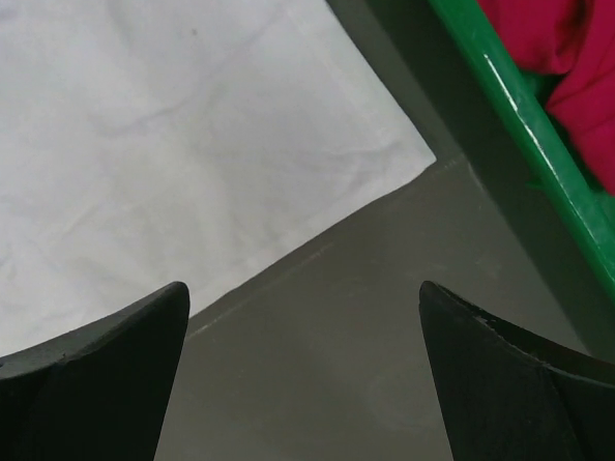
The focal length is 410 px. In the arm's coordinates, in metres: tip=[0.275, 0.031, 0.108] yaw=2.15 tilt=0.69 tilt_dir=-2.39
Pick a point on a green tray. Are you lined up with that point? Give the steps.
Green tray: at (605, 223)
Spot straight below the gripper: (328, 238)
Offset right in the image ≈ 0.119 m
Offset up in the image ≈ 0.023 m
Image right, in the arm's axes = (cos(yaw), sin(yaw)) = (cos(2.15), sin(2.15)) = (-0.547, 0.837)
Image up, in the arm's axes = (-sin(yaw), cos(yaw)) = (-0.837, -0.547)
Move = offset right × image right + offset up × image up = 0.119 × (-0.547, 0.837) + 0.023 × (-0.837, -0.547) = (-0.084, 0.087) m
New position = tip + move = (0.275, 0.031) + (-0.084, 0.087) = (0.191, 0.118) m
Length of the move = √((-0.084)² + 0.087²) = 0.121 m
Lined up (within 0.02 m)? 0.121 ≥ 0.02, so no
